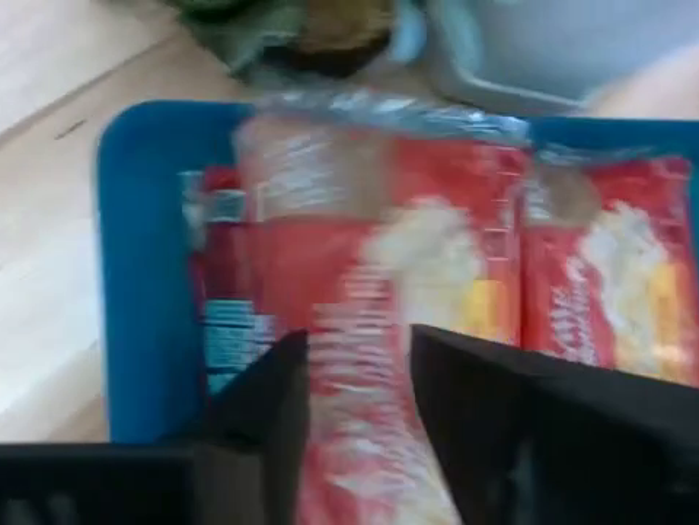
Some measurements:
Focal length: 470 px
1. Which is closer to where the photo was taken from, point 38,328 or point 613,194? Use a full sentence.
Checking point 38,328 against point 613,194, the one with less depth is point 38,328.
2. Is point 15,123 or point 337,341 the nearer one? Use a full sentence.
Checking point 15,123 against point 337,341, the one with less depth is point 337,341.
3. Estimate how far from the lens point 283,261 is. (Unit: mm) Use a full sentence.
In this image, the depth of point 283,261 is roughly 120 mm.
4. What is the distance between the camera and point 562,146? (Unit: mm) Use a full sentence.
The depth at point 562,146 is 190 mm.
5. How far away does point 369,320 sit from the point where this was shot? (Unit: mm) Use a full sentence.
Point 369,320 lies at roughly 130 mm from the camera.
